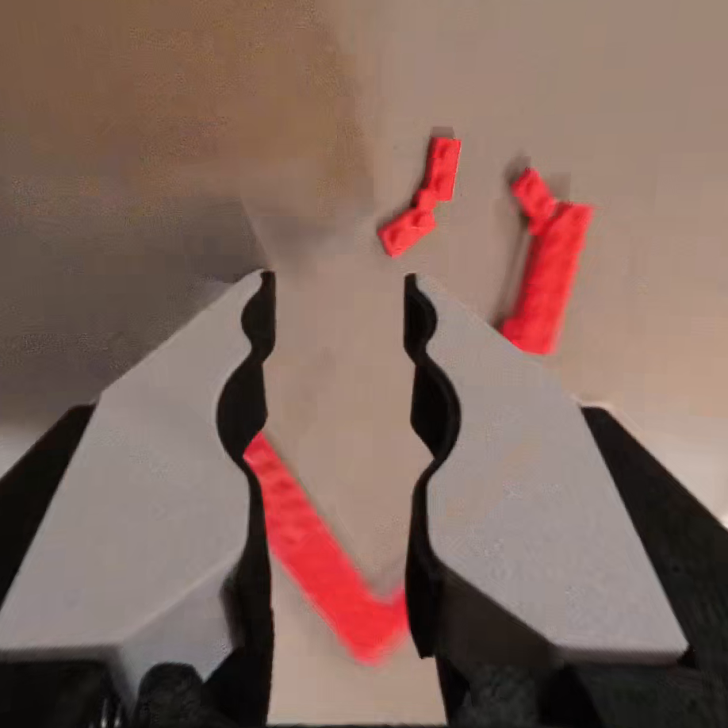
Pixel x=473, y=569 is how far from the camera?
73 mm, roughly.
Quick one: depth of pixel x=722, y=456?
The depth is 328 mm.
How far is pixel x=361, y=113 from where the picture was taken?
Pixel x=361, y=113 sits about 151 mm away.
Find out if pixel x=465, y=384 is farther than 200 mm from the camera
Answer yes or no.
no
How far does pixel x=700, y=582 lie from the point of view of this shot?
Pixel x=700, y=582 sits about 72 mm away.
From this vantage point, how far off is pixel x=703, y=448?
Roughly 313 mm.
